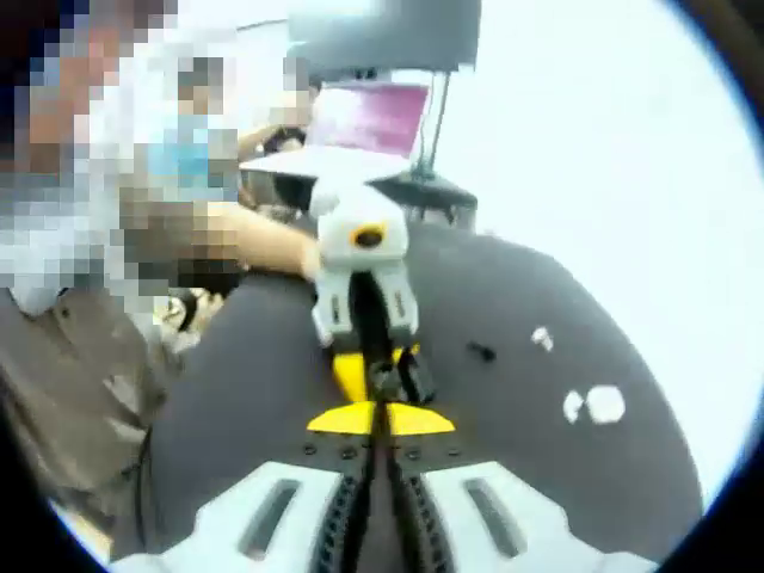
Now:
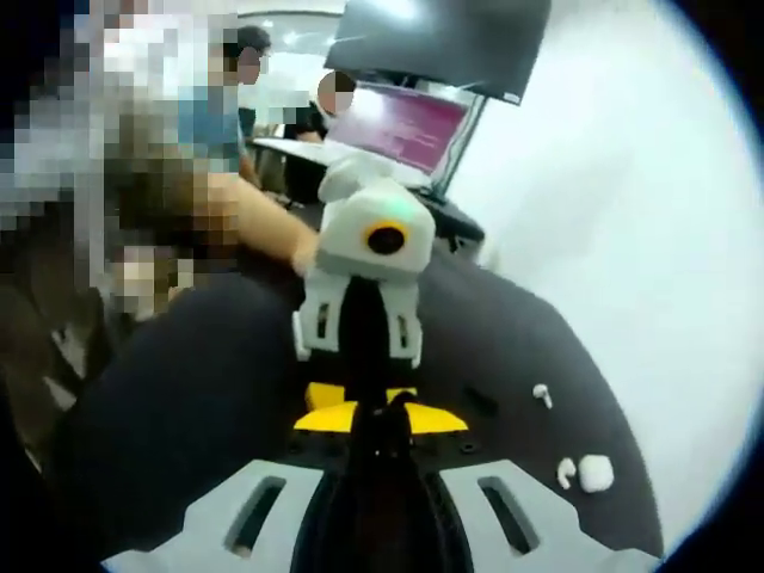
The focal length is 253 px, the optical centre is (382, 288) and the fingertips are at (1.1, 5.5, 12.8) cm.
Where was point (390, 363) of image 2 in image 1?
[393, 331]
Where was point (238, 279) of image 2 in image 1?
[258, 292]
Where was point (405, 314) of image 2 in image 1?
[399, 291]
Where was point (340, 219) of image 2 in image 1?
[331, 230]
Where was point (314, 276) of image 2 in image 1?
[322, 277]
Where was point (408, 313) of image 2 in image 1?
[402, 289]
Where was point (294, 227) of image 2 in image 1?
[295, 241]
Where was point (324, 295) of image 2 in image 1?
[333, 290]
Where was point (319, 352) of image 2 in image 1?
[337, 335]
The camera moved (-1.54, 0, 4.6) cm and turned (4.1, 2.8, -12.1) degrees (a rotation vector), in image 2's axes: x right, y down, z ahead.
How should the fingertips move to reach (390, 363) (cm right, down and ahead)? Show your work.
In image 1: (393, 331)
Lens distortion: small
Without the rotation = (393, 331) rotated by (-4.1, -2.8, 12.1) degrees = (369, 350)
Disparity in x = 369 - 390 = -21 px
Pixels from centre = 369 - 382 = -13 px
Depth = (focal length * move right - pixels from centre * move ahead) / disparity = (253 * (-1.54) - (-13) * 4.6) / (-21) = (-389.62 - (-59.8)) / (-21) = -329.82 / (-21) = 15.7 cm
Right of the camera = (x - centre x) * depth / focal length = (390 - 382) * 15.7 / 253 = 0.5 cm
Down from the camera = (y - centre y) * depth / focal length = (363 - 288) * 15.7 / 253 = 4.7 cm
Offset = (right, down, depth) - fingertips = (0.5, 4.7, 15.7) - (1.1, 5.5, 12.8) = (-0.6, -0.8, 2.9) cm
Between the fingers? no
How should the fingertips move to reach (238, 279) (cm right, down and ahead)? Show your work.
In image 1: (258, 292)
Lens distortion: too large to triangulate
Depth by eye ~ 21.9 cm
Right of the camera ~ -14.2 cm
Down from the camera ~ -0.8 cm
Offset = (right, down, depth) - fingertips = (-14.2, -0.8, 21.9) - (1.1, 5.5, 12.8) = (-15.3, -6.3, 9.1) cm
Between the fingers? no
